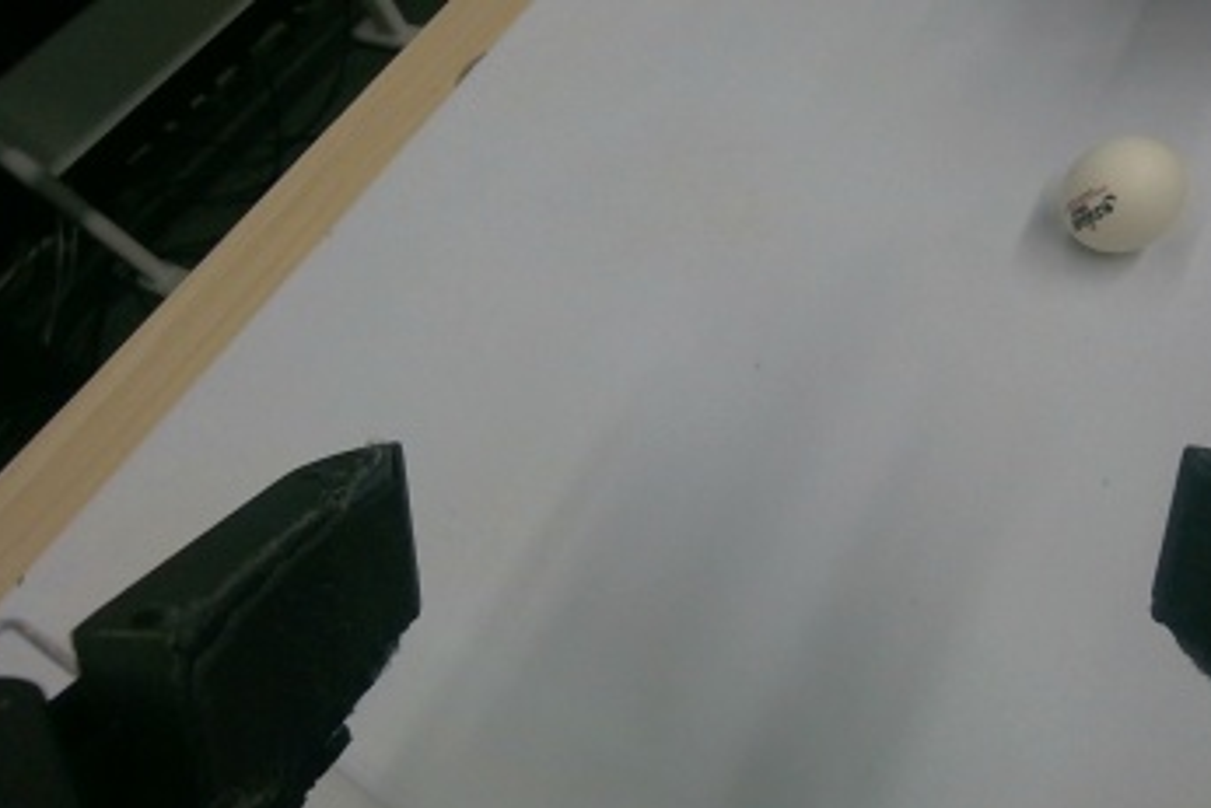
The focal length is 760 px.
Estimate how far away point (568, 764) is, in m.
0.24
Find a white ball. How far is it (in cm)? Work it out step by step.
Location: (1128, 180)
Edge pixels: (1125, 138), (1125, 250)
Apparent size = 250 - 138 = 112 px
Actual size ~ 3.8 cm
Depth = focal length * actual size / apparent size = 760 * 3.8 / 112 = 25.8 cm
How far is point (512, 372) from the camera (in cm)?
32.1
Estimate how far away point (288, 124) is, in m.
1.72
